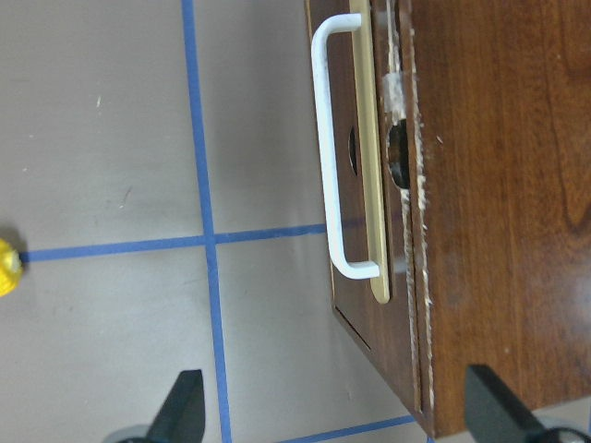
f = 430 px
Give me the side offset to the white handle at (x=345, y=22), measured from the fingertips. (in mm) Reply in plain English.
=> The side offset from the fingertips to the white handle at (x=345, y=22) works out to 15 millimeters right.
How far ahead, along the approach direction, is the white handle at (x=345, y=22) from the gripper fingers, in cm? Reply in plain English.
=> Only counting the approach direction, the white handle at (x=345, y=22) is forward of the fingertip plane by 11.8 centimeters.
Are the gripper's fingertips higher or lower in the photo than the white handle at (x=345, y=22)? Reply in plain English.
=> In the photo, the gripper's fingertips appear lower than the white handle at (x=345, y=22).
